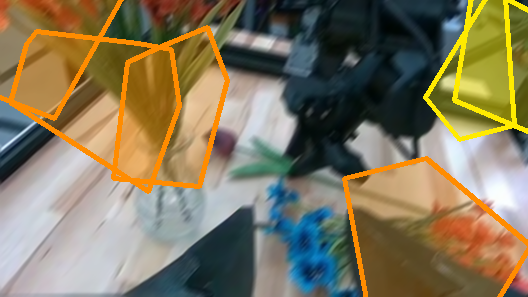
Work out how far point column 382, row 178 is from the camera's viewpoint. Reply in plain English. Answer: About 52.2 centimeters from the camera.
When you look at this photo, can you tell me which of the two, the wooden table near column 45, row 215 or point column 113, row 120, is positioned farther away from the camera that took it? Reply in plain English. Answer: Looks like point column 113, row 120.
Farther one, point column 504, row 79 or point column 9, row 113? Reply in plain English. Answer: Point column 504, row 79 is the more distant one.
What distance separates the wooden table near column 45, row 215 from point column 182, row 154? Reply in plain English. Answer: Looks like 20.0 centimeters.
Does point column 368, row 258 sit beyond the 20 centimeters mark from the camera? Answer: nope
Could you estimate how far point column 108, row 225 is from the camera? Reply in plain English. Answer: Its depth is about 40.3 centimeters.
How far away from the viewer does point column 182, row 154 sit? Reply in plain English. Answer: Looks like 33.0 centimeters.
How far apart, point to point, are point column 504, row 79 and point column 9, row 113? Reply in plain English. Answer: I'd say 344.4 centimeters.
